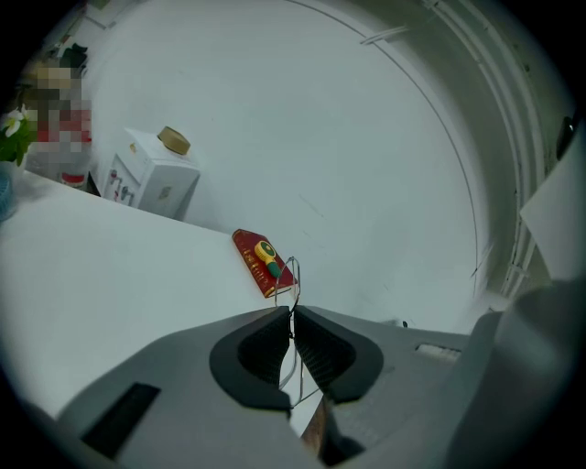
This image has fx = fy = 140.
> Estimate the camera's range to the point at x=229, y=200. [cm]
63.6 cm
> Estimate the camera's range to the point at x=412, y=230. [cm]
72.5 cm
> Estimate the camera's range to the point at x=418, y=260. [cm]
80.0 cm
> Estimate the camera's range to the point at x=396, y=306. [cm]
92.7 cm
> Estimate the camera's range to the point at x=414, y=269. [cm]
82.2 cm
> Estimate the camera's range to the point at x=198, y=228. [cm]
41.0 cm
